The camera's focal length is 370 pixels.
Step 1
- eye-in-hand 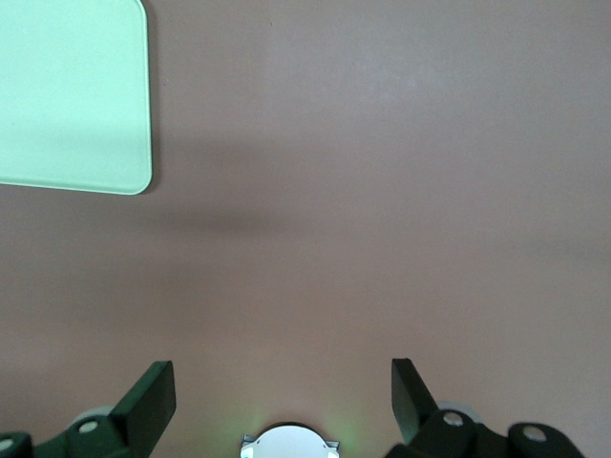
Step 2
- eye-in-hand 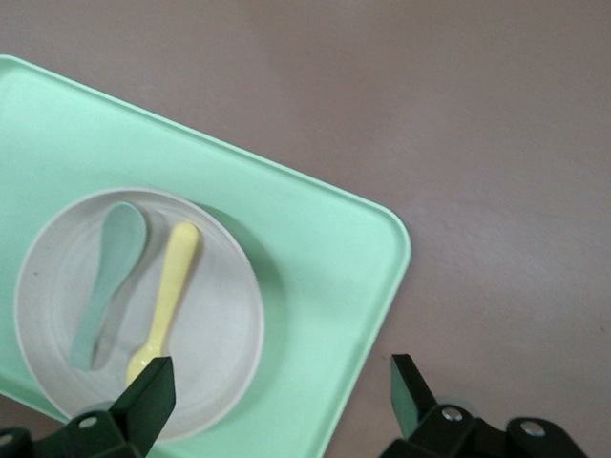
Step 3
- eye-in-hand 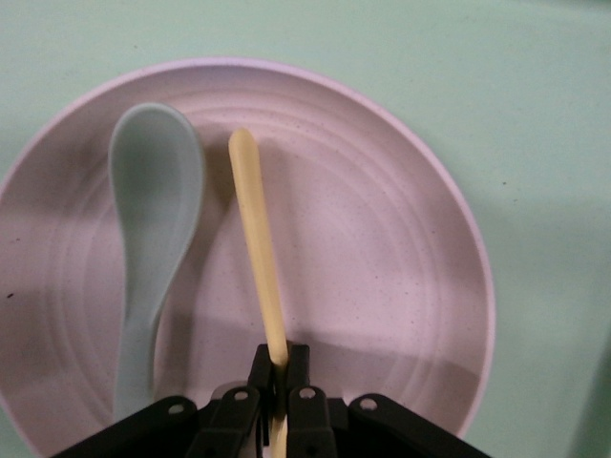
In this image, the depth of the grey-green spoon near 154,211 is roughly 14.2 cm.
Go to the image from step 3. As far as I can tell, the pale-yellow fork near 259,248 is 14.1 cm from the camera.
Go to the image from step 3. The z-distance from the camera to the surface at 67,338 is 16.3 cm.
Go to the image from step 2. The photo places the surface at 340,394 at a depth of 28.8 cm.
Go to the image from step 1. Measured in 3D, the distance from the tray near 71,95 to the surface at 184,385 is 49.7 cm.
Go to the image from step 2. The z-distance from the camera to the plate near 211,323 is 29.8 cm.
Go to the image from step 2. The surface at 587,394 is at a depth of 27.6 cm.
